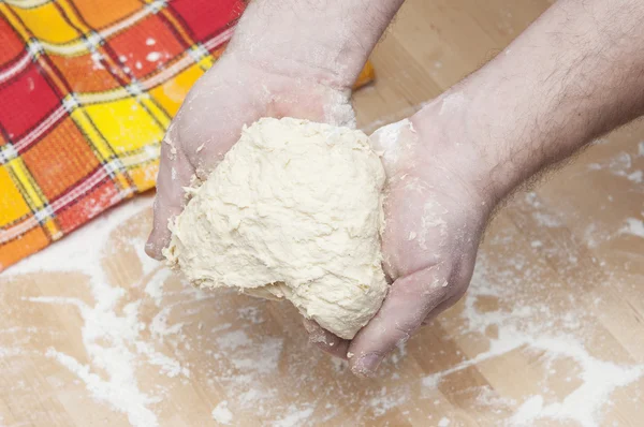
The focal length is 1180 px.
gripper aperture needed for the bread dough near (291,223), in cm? 11.5
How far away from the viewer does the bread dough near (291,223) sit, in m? 0.685
